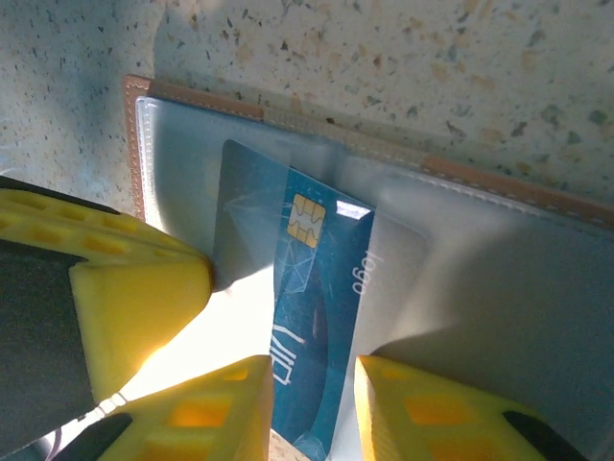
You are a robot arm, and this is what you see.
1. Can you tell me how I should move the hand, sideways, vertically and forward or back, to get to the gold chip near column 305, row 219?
Left 2mm, up 34mm, forward 17mm.
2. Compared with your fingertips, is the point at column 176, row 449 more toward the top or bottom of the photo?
Bottom.
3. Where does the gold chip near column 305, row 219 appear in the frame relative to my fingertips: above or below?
Above.
